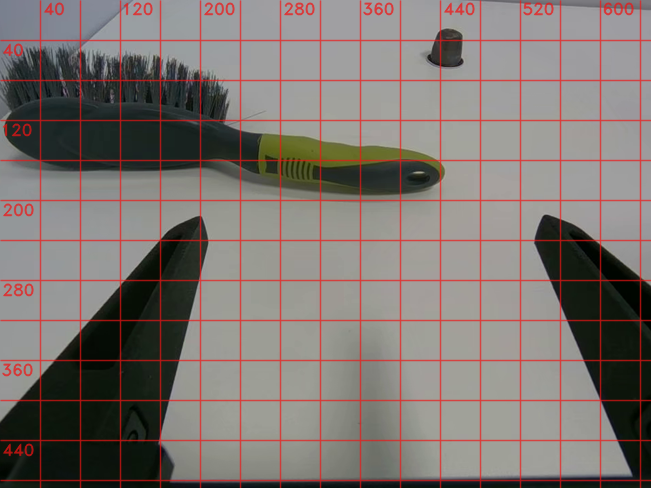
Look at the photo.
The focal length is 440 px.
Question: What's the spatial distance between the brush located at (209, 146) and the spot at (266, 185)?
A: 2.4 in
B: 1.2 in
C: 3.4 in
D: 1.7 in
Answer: D: 1.7 in

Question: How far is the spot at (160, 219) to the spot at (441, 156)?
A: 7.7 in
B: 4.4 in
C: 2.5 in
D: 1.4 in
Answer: A: 7.7 in

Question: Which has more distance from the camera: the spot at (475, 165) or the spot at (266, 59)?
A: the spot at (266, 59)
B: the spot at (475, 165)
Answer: A: the spot at (266, 59)

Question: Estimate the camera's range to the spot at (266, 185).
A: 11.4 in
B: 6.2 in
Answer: A: 11.4 in

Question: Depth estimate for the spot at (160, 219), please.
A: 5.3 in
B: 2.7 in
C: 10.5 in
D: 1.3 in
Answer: C: 10.5 in

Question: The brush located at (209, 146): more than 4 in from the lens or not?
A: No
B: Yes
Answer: B: Yes

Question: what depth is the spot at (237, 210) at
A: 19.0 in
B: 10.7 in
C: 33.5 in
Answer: B: 10.7 in

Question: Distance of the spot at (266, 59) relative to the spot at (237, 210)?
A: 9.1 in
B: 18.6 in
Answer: A: 9.1 in

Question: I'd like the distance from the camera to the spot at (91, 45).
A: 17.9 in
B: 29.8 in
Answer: A: 17.9 in

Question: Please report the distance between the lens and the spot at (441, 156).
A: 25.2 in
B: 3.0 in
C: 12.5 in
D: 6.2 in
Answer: C: 12.5 in

